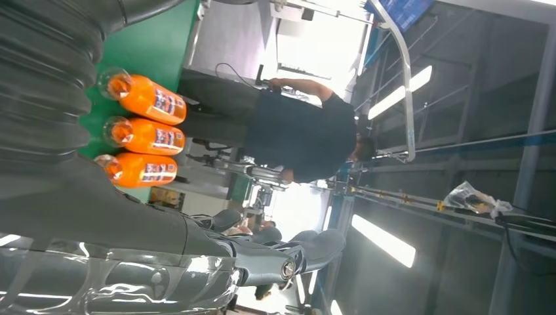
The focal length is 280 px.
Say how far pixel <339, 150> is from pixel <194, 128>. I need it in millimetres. 779 millimetres
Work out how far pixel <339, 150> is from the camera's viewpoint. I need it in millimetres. 1530 millimetres
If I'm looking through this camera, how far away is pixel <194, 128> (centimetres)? 147.7 centimetres
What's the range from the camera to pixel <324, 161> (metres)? 1.549 metres
